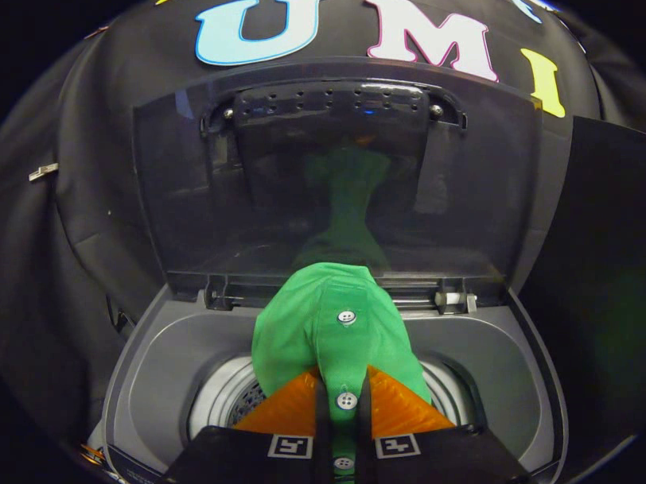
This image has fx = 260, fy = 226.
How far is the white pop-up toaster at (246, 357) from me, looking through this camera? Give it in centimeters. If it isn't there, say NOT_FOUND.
NOT_FOUND

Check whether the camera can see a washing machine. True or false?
true

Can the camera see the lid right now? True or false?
true

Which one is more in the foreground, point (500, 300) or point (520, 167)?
point (520, 167)

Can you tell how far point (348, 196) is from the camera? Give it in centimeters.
19.5

